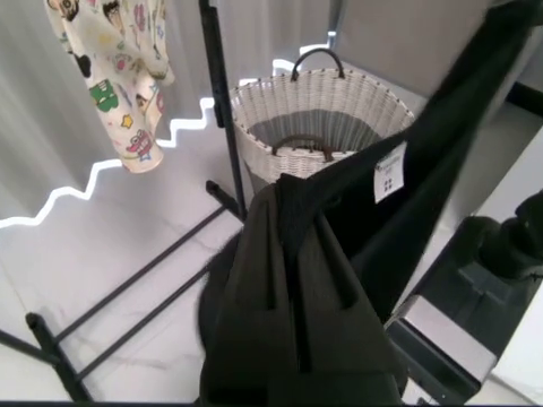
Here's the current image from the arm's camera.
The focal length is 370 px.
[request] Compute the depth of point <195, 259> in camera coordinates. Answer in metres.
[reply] Looks like 1.207 metres.
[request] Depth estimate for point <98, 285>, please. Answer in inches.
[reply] Around 45.3 inches.
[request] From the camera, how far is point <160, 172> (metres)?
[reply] It's about 1.434 metres away.
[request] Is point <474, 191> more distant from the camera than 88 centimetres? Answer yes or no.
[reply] Yes.
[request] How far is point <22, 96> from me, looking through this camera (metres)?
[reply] About 1.077 metres.
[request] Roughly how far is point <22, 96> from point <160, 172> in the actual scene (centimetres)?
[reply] My estimate is 52.2 centimetres.
